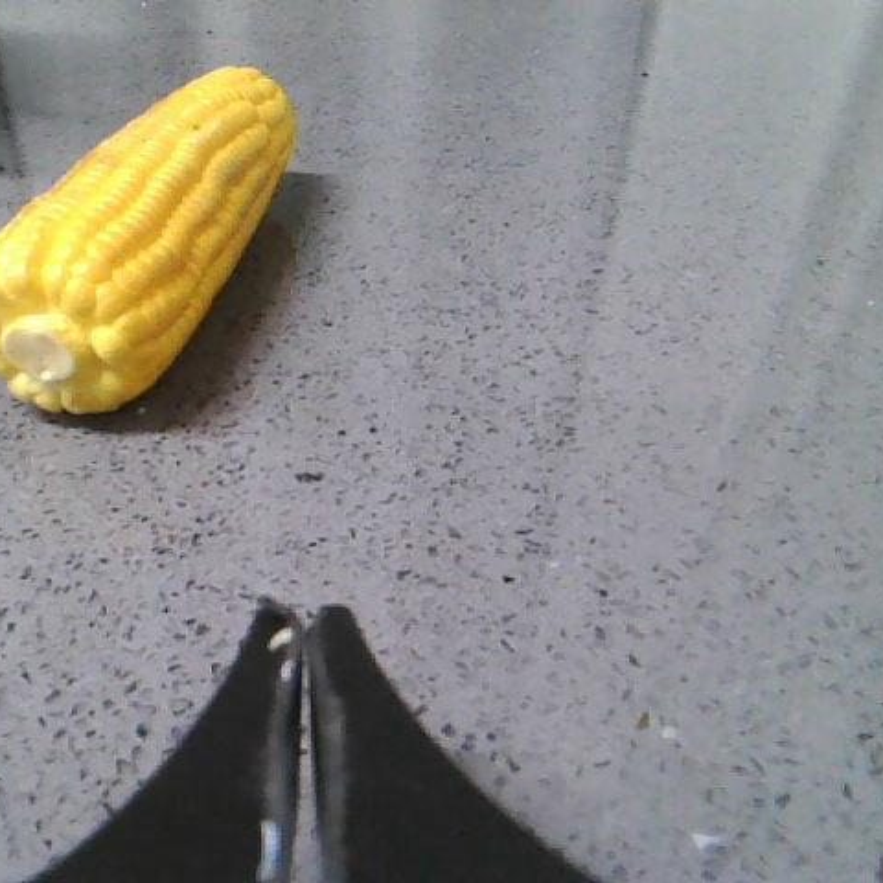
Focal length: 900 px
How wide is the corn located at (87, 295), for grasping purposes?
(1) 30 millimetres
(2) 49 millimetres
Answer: (2) 49 millimetres
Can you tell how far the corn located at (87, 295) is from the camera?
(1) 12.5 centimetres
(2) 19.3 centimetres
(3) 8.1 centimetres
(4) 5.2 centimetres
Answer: (2) 19.3 centimetres
